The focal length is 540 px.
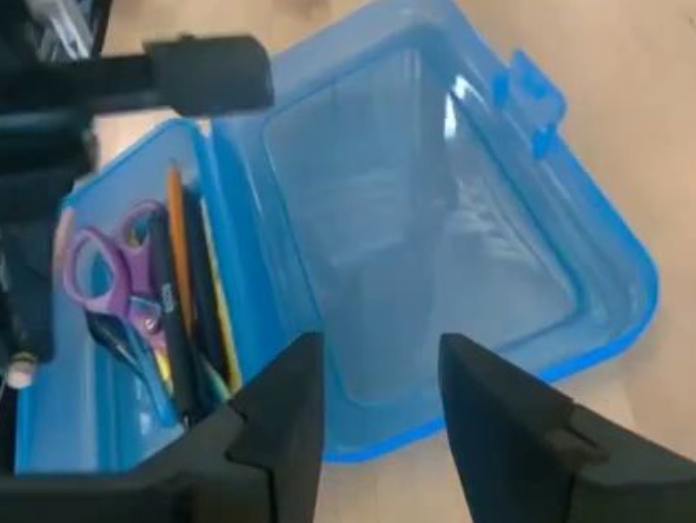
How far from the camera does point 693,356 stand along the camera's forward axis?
0.566 feet

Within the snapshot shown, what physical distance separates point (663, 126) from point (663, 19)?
0.055 m

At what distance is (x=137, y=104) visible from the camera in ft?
0.521

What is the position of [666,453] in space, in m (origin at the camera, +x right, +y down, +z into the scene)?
(0.037, 0.022, 0.061)

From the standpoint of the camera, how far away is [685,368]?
172mm

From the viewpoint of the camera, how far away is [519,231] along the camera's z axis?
0.221 meters

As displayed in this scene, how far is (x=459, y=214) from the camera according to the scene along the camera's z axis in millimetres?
238

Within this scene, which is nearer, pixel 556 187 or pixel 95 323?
pixel 556 187

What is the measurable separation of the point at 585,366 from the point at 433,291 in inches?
2.66

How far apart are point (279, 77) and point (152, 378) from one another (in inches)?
7.50

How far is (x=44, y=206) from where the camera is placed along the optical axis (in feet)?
0.545

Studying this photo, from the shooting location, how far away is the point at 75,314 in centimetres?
32.3

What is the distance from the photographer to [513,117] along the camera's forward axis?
0.789ft

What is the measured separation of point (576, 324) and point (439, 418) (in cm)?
6.0

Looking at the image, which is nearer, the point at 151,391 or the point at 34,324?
the point at 34,324

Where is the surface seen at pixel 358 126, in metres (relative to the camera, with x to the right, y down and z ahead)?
(0.005, -0.073, 0.292)

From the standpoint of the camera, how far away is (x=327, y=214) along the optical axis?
275mm

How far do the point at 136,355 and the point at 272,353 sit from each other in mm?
89

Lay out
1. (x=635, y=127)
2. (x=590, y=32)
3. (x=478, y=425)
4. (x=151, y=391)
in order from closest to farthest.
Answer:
(x=478, y=425), (x=635, y=127), (x=590, y=32), (x=151, y=391)

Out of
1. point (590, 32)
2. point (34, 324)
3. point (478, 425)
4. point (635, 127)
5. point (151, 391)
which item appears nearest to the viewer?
point (478, 425)

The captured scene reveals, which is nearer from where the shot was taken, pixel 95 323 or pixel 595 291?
pixel 595 291

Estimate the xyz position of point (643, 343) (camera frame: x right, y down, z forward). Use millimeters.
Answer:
(100, 28, 181)

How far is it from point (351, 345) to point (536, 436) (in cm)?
17.3
